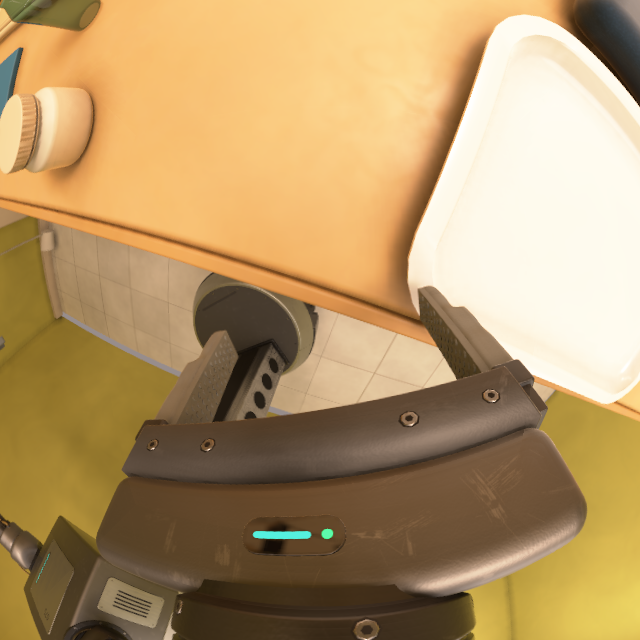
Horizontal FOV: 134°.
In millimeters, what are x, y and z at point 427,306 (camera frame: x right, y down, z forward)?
(53, -7, 127)

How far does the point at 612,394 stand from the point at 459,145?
34.0 centimetres

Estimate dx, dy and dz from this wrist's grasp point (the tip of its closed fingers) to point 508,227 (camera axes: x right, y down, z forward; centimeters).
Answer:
(13.1, -6.8, 0.0)

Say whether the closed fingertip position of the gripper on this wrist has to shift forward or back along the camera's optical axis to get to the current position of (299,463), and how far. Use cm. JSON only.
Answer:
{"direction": "back", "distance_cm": 10.0}

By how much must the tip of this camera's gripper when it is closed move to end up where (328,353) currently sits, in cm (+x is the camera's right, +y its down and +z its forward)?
(4.2, 16.8, 123.0)

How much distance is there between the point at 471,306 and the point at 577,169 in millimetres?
145

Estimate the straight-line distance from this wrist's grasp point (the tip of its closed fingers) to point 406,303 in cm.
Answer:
8.2

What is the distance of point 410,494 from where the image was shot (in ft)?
0.130

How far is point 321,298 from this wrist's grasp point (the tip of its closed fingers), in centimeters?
5.9

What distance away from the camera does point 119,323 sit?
1.514 meters

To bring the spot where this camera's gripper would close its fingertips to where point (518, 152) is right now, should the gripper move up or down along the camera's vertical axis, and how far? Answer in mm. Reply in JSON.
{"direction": "up", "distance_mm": 115}

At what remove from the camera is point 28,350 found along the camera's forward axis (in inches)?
47.65

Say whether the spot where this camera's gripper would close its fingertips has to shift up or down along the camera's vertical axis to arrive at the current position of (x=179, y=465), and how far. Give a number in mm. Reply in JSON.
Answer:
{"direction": "down", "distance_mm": 35}

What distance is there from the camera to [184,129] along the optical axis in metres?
0.150

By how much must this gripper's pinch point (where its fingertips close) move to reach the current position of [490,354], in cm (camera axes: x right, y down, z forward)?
(5.8, 0.9, -7.1)

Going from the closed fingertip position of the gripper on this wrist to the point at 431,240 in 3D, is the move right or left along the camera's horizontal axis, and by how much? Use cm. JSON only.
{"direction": "right", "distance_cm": 6.4}

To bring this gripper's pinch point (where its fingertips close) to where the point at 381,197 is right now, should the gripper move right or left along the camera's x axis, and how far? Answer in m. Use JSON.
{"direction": "right", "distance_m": 0.039}

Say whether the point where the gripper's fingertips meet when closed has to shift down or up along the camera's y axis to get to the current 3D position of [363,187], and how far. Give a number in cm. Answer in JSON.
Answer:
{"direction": "up", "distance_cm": 8.9}

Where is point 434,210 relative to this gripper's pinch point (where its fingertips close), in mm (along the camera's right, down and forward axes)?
(64, -64, -16)

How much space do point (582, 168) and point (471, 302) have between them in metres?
0.149
